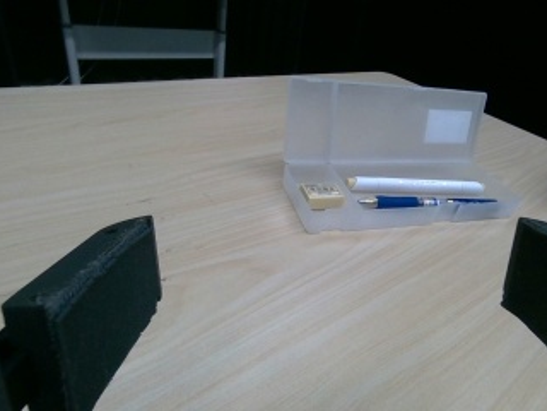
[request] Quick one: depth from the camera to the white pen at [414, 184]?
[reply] It's roughly 34.1 centimeters from the lens.
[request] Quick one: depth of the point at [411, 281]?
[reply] It's roughly 24.8 centimeters from the lens.
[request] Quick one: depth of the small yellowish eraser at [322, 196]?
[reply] It's roughly 29.8 centimeters from the lens.
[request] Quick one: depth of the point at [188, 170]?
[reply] It's roughly 33.1 centimeters from the lens.
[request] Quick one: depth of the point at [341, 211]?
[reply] It's roughly 28.3 centimeters from the lens.
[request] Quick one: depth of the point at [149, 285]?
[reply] It's roughly 8.7 centimeters from the lens.
